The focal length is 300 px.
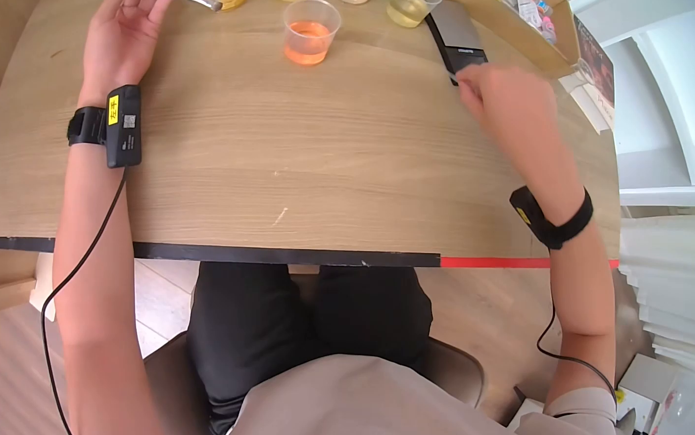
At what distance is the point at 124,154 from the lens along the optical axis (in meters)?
0.197

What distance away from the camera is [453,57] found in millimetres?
333

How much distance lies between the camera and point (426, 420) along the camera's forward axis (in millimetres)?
264

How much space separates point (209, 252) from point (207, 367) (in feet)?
0.909

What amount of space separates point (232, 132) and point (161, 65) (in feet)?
0.405

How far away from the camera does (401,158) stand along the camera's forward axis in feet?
1.050

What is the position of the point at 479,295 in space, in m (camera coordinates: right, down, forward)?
(0.582, 0.324, 1.205)

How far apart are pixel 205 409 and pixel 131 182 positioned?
0.413 m

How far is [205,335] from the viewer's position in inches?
16.41

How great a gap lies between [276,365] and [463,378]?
33.7 centimetres

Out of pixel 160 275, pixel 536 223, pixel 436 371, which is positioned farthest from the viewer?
pixel 160 275

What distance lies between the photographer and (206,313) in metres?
0.434

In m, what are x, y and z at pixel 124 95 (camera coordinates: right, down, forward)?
(-0.176, -0.105, 0.181)

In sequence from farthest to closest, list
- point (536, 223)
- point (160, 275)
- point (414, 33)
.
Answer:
point (160, 275), point (414, 33), point (536, 223)

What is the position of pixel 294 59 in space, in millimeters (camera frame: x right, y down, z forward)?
(-53, -167, 285)

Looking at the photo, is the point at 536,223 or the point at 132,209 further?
the point at 536,223

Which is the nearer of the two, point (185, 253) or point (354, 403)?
point (185, 253)

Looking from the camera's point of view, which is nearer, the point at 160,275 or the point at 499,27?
the point at 499,27

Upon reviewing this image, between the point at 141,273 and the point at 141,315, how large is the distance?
0.561ft

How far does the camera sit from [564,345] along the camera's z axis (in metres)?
0.301

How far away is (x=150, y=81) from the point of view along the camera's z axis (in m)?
0.253

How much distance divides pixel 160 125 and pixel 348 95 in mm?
200

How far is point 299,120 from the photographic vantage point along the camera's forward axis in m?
0.293
